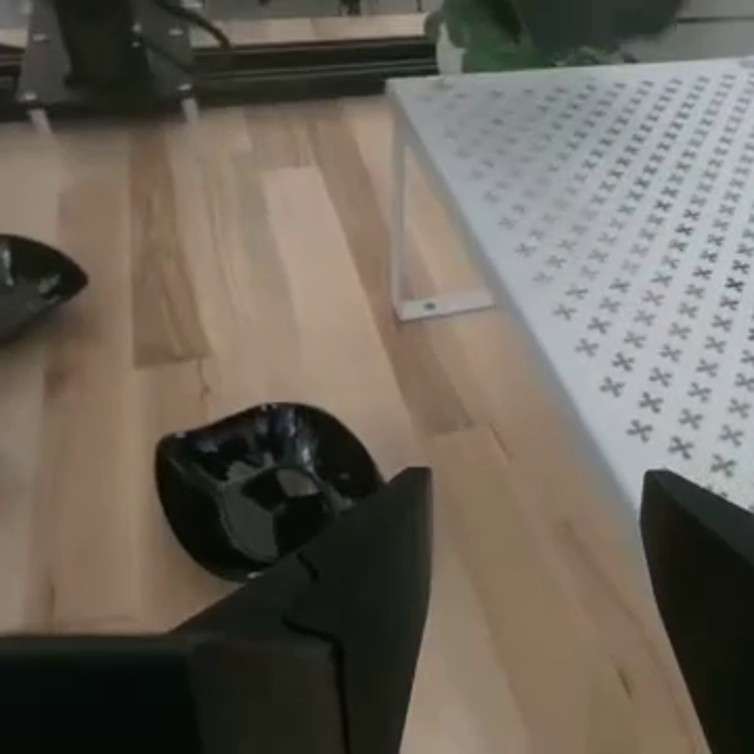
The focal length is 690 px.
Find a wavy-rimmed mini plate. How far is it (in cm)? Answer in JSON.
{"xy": [260, 486], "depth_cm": 29.8}
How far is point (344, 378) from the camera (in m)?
0.37
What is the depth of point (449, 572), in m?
0.30
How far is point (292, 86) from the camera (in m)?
0.57
